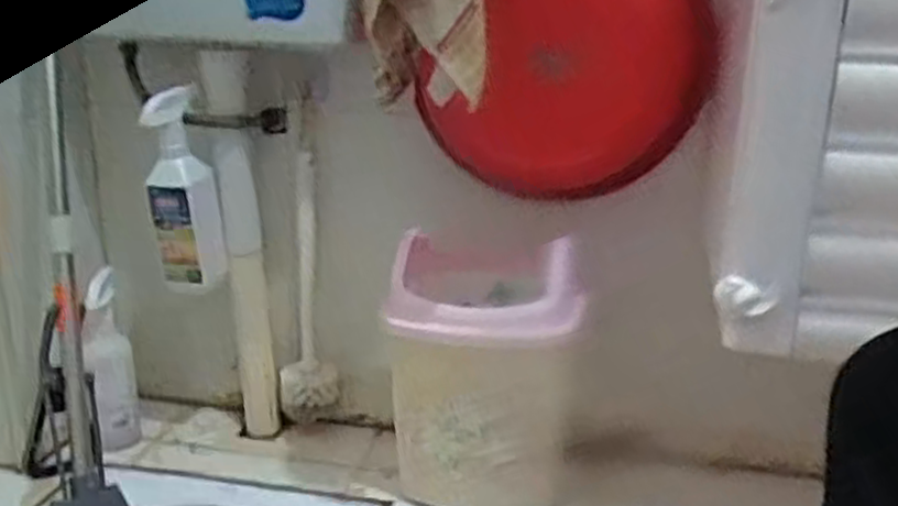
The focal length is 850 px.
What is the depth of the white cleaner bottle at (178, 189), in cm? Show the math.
Edges: (164, 90), (198, 292)
Physical span ≈ 23.7 cm
Span in the image = √((198 − 164)² + (292 − 90)²) = 205 px
Depth = focal length × physical span ÷ span in the image = 850 × 23.7 ÷ 205 = 98.3 cm
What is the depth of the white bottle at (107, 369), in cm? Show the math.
Edges: (98, 269), (124, 449)
Physical span ≈ 23.3 cm
Span in the image = √((124 − 98)² + (449 − 269)²) = 182 px
Depth = focal length × physical span ÷ span in the image = 850 × 23.3 ÷ 182 = 108.8 cm
